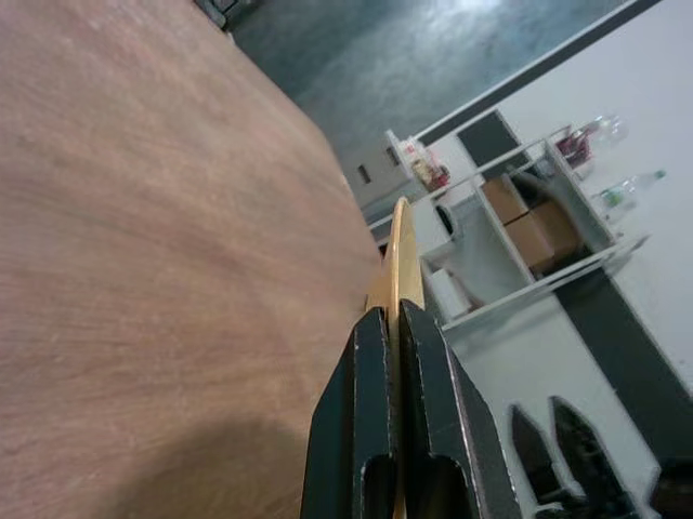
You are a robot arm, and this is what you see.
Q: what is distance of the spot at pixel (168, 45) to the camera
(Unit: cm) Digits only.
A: 40.4
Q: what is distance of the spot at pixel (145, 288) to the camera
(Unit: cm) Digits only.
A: 21.8
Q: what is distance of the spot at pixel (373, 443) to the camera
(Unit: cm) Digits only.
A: 6.6
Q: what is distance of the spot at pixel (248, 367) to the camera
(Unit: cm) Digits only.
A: 26.2
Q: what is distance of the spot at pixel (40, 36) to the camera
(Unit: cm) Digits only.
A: 24.2
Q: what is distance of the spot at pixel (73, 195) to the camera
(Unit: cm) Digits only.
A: 20.7
